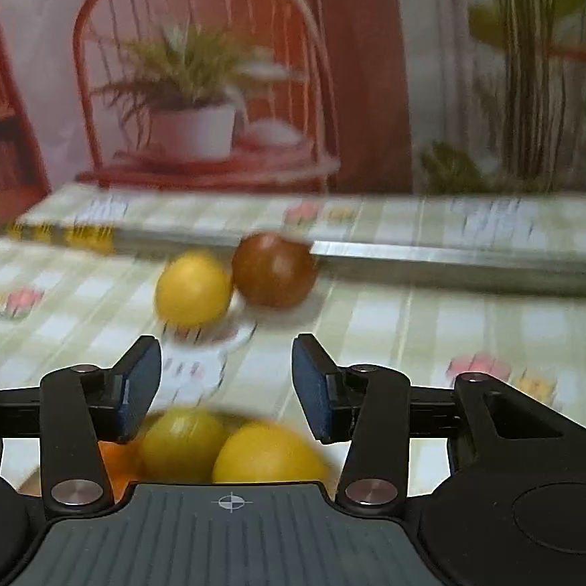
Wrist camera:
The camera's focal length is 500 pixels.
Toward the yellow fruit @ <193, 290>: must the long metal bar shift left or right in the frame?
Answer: left
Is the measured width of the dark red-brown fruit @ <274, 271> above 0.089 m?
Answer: no
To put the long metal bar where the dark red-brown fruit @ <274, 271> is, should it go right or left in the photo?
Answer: left
